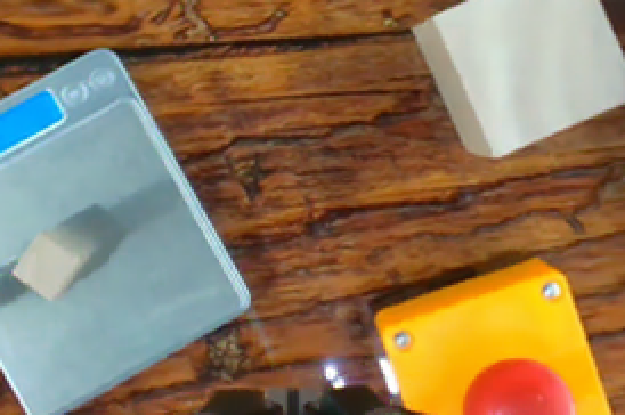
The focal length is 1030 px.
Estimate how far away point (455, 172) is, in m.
0.422
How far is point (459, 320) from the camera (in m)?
0.361
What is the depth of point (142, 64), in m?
0.417
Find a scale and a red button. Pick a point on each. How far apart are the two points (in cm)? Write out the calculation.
Scale: at (51, 169), depth ≈ 40.7 cm
Red button: at (516, 400), depth ≈ 34.1 cm
Difference across the image ≈ 18.5 cm
Depth difference = 40.7 - 34.1 = 6.6 cm
Straight-line distance = √(difference across the image² + depth difference²) = √(18.5² + 6.6²) = 19.6 cm
